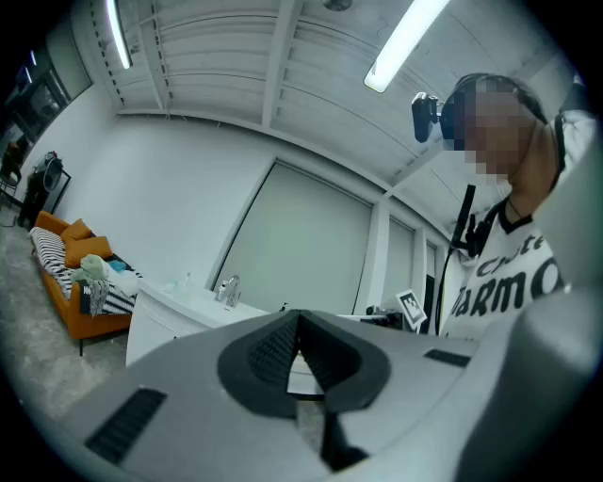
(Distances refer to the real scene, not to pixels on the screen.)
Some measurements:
Point (203, 301) and point (320, 248) sit about 1.24 metres from each other.
From the viewpoint, point (416, 144) is farther than point (203, 301) by approximately 0.33 metres.
Judging by eye, point (320, 248) is 1.60 metres from the camera.
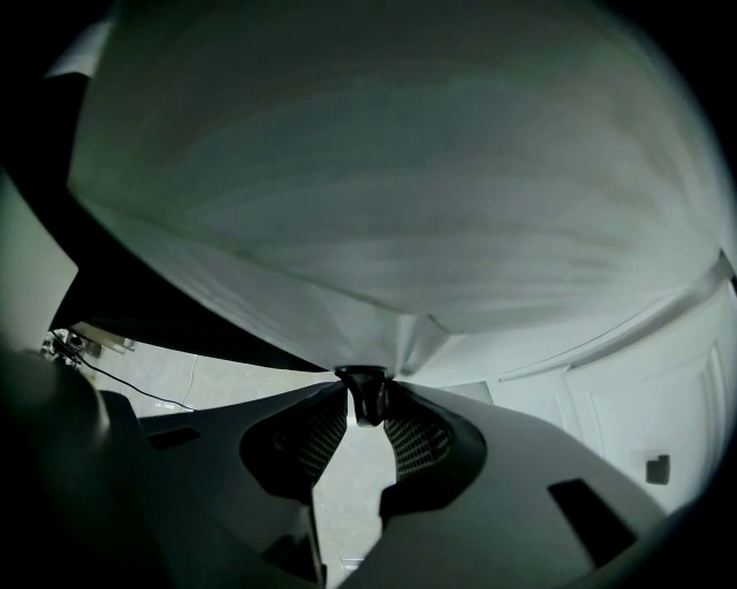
Judging by eye, point (374, 454) is 0.48 metres from the camera.
